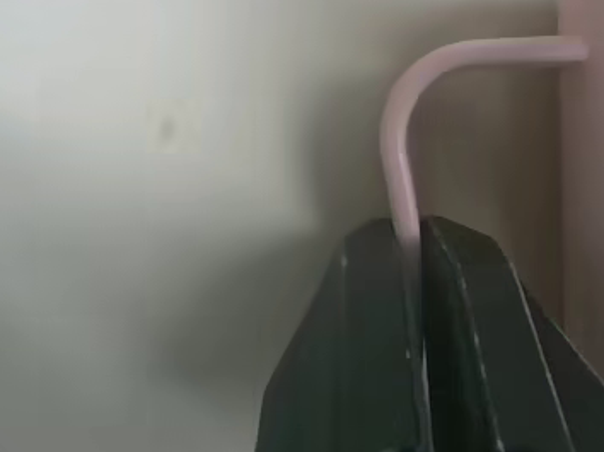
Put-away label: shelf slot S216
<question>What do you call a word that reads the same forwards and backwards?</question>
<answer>A palindrome</answer>
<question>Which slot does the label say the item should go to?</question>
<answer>S216</answer>
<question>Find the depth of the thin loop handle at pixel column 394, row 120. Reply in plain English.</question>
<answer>I'd estimate 8.6 cm.</answer>
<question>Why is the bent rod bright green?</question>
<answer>It isn't green; it's pale pink.</answer>
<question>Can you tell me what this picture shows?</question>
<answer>A dark gripper is closed around a thin, pale pink bent rod that joins a pinkish edge on the right, with a blurry pale grey surface behind.</answer>
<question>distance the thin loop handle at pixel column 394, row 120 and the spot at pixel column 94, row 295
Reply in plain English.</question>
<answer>Close to 4.6 cm.</answer>
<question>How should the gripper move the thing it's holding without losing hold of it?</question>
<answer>Keep a firm grip and pull slowly and steadily.</answer>
